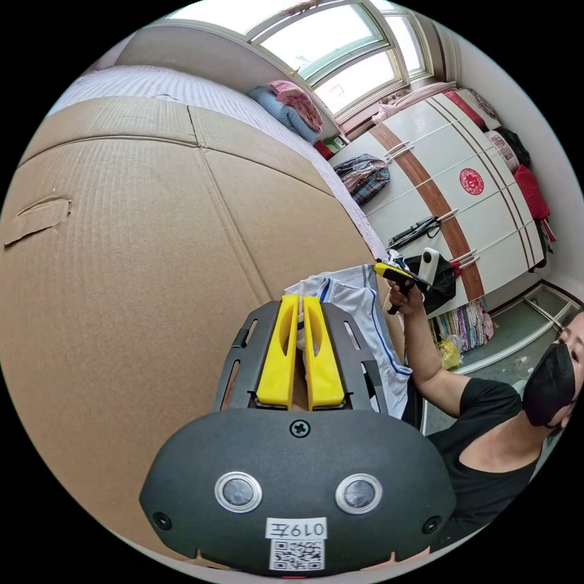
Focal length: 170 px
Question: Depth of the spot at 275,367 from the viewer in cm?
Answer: About 7.4 centimetres

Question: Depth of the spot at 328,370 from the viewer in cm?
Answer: About 7.3 centimetres

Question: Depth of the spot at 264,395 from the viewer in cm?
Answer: About 6.3 centimetres

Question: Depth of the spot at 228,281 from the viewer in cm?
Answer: About 19.4 centimetres

